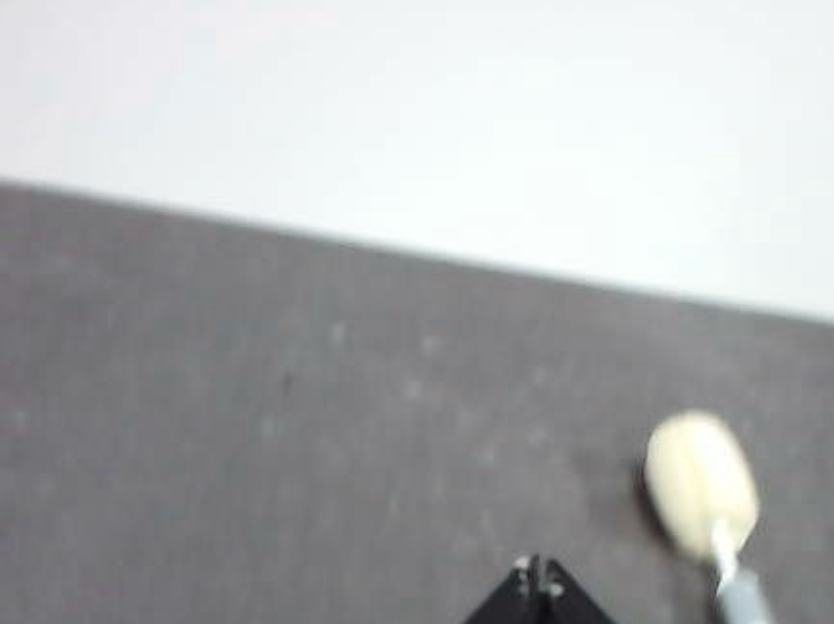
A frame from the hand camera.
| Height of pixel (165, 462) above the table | 0.0 in |
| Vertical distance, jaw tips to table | 6.9 in |
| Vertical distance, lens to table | 10.2 in |
